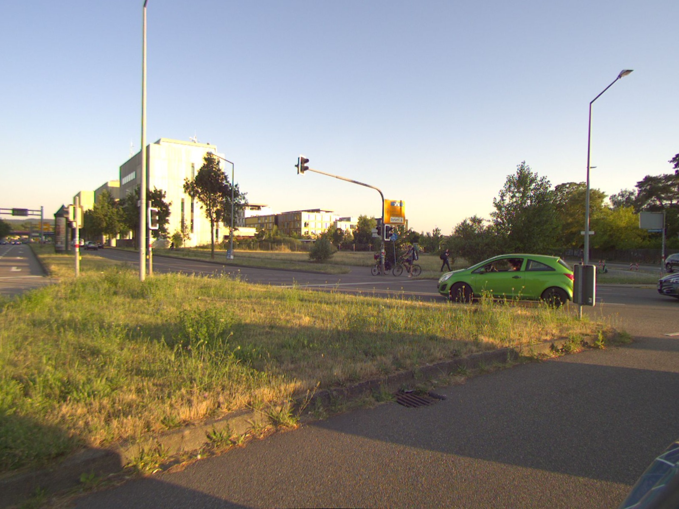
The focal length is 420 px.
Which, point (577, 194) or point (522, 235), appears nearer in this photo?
point (522, 235)

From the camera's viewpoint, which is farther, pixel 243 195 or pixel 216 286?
pixel 243 195

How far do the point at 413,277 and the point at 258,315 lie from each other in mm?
17589

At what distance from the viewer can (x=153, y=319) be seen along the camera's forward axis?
715 cm

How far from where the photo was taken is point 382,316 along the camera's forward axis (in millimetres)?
7782

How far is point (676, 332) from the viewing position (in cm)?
795

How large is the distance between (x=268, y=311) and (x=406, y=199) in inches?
769

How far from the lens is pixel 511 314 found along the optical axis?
320 inches

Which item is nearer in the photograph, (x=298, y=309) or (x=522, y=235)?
(x=298, y=309)

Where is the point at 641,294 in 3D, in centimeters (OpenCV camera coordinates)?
(1122, 141, 1593)

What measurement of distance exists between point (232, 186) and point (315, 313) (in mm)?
38675

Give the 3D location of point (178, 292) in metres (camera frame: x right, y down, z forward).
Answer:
(-4.17, 0.95, 10.82)

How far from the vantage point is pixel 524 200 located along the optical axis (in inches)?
1189

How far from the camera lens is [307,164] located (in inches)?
846

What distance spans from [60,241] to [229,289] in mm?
42855

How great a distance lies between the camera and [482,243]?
3015cm

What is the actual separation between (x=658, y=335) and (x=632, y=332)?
438mm

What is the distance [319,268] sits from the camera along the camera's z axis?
95.6 ft

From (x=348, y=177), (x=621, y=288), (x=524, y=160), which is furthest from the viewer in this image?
(x=524, y=160)

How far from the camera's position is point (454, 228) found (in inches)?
1282

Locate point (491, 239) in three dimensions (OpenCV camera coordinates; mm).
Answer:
(10885, -1060, 30453)

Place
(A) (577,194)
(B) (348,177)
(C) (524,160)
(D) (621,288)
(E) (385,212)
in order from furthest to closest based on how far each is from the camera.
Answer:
(A) (577,194) > (C) (524,160) > (E) (385,212) > (B) (348,177) > (D) (621,288)

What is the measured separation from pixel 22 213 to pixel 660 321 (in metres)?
87.3
